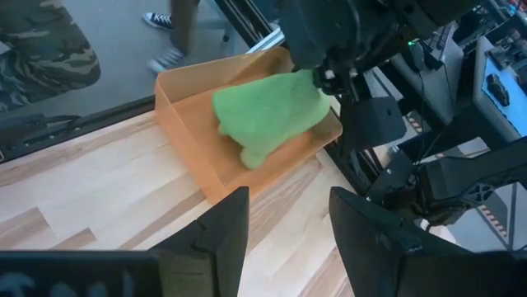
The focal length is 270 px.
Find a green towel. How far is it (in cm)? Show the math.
Position in the image: (269, 108)
Opposite edges: (251, 82), (291, 137)
Size in the image = sqrt((291 - 251)**2 + (137 - 82)**2) = 68 px
Physical size ~ 7.9 cm
Distance = focal length * physical size / size in the image = 270 * 7.9 / 68 = 31.4 cm
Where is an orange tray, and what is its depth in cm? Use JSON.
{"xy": [187, 85], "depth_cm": 37.6}
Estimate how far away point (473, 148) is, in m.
0.72
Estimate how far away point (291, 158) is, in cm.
45.3
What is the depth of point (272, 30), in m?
0.54
